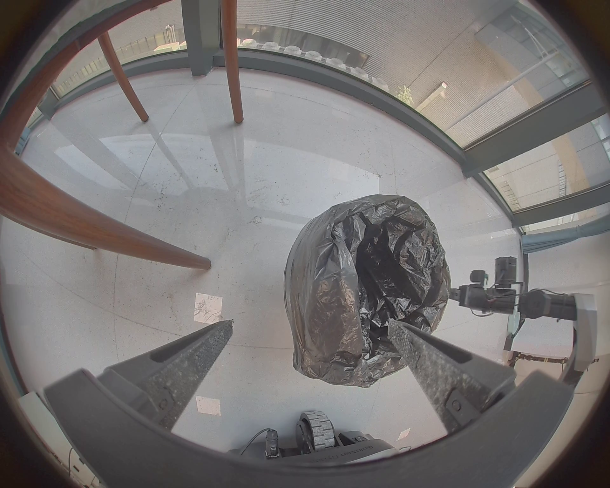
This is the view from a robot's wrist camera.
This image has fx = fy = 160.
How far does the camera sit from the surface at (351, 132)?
approx. 0.554m

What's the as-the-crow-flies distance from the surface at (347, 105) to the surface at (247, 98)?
approx. 0.425m

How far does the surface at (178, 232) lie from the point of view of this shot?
approx. 0.342m

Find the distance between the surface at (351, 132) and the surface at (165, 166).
approx. 0.643m

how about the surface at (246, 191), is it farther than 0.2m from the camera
yes

